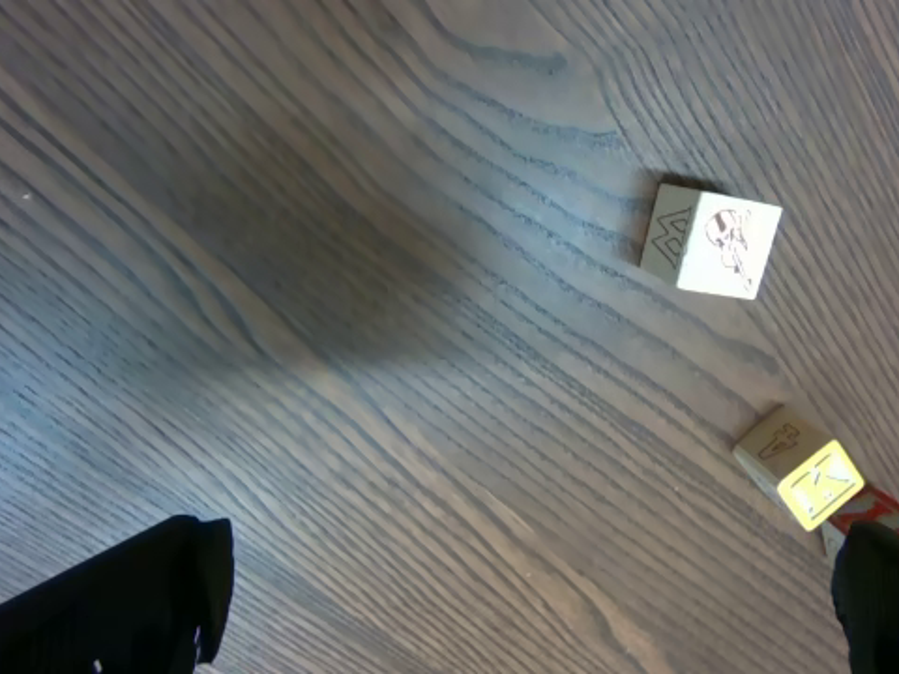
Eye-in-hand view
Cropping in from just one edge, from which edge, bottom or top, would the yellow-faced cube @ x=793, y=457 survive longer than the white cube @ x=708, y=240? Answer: top
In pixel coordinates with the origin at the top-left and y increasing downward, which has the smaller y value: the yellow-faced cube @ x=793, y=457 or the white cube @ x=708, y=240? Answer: the white cube
